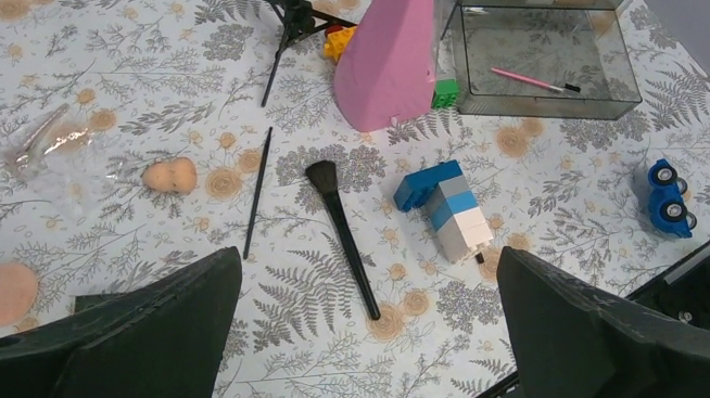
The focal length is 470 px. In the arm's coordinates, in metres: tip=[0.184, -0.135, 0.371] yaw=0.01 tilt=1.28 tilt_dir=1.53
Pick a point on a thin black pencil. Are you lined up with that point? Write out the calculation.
Thin black pencil: at (264, 162)
Spot straight below the gripper: (313, 354)
Error right in the image ≈ -0.069 m
Error up in the image ≈ 0.214 m
Image right, in the arm's axes = (cos(yaw), sin(yaw)) = (cos(0.01), sin(0.01)) = (1.000, 0.010)
Image up, in the arm's axes = (-sin(yaw), cos(yaw)) = (-0.010, 1.000)
Move = error right × image right + error up × image up = -0.069 × (1.000, 0.010) + 0.214 × (-0.010, 1.000) = (-0.071, 0.213) m
Target = tip + move = (0.184, -0.135) + (-0.071, 0.213) = (0.113, 0.078) m
Distance to move = √((-0.071)² + 0.213²) = 0.225 m
Lined up (within 0.02 m)? 0.225 ≥ 0.02, so no
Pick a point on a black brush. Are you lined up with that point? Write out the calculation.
Black brush: at (321, 170)
Spot straight below the gripper: (313, 354)
Error right in the image ≈ -0.002 m
Error up in the image ≈ 0.201 m
Image right, in the arm's axes = (cos(yaw), sin(yaw)) = (cos(0.01), sin(0.01)) = (1.000, 0.010)
Image up, in the arm's axes = (-sin(yaw), cos(yaw)) = (-0.010, 1.000)
Move = error right × image right + error up × image up = -0.002 × (1.000, 0.010) + 0.201 × (-0.010, 1.000) = (-0.004, 0.201) m
Target = tip + move = (0.184, -0.135) + (-0.004, 0.201) = (0.180, 0.066) m
Distance to move = √((-0.004)² + 0.201²) = 0.201 m
Lined up (within 0.02 m)? 0.201 ≥ 0.02, so no
